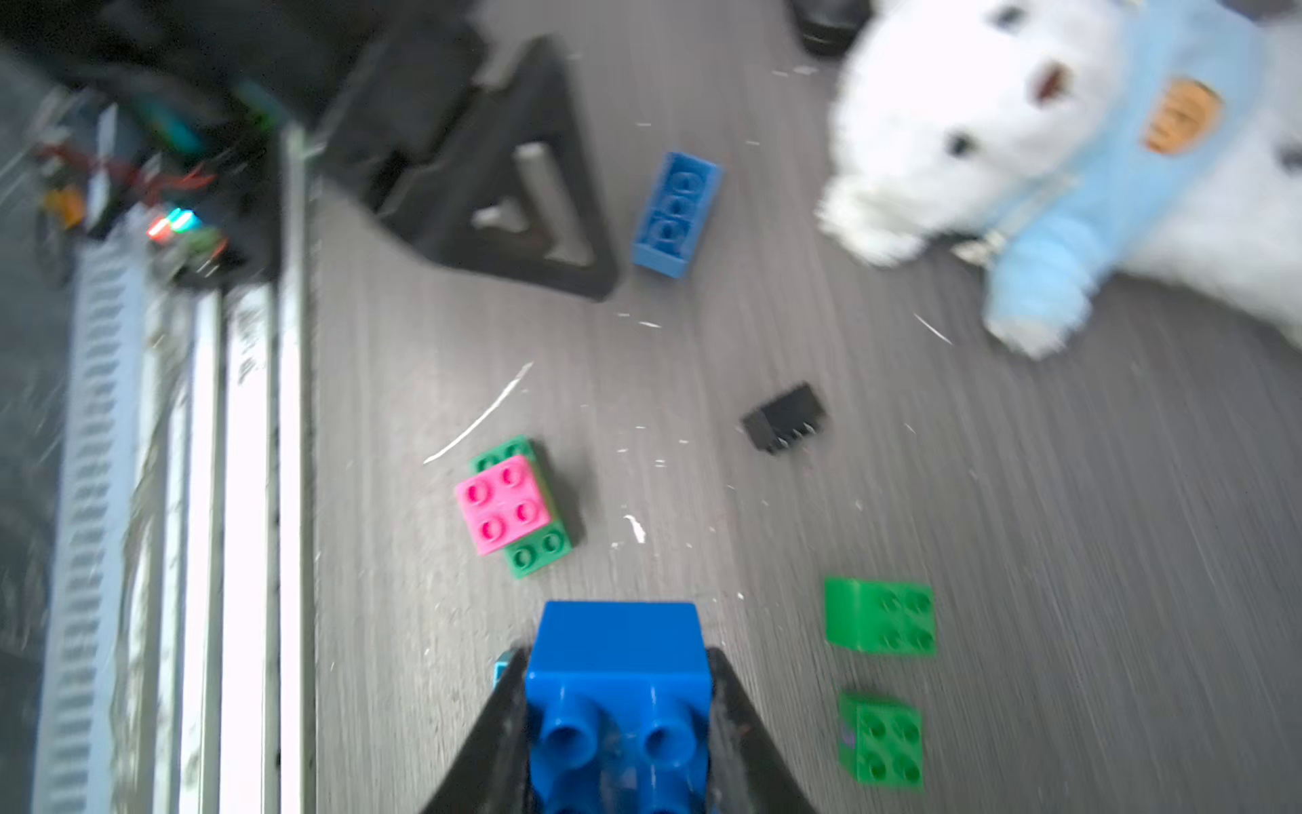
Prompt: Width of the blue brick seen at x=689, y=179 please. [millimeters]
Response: 37 mm

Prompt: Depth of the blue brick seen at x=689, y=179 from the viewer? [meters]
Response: 0.274 m

